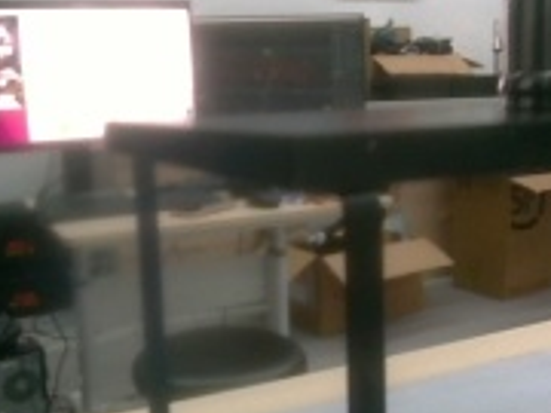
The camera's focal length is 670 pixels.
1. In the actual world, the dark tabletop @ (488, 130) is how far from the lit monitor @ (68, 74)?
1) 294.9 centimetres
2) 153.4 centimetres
2
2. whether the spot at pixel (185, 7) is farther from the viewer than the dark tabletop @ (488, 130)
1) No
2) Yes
2
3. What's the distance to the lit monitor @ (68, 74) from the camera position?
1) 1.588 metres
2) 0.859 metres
1
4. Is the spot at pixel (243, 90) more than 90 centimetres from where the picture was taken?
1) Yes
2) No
1
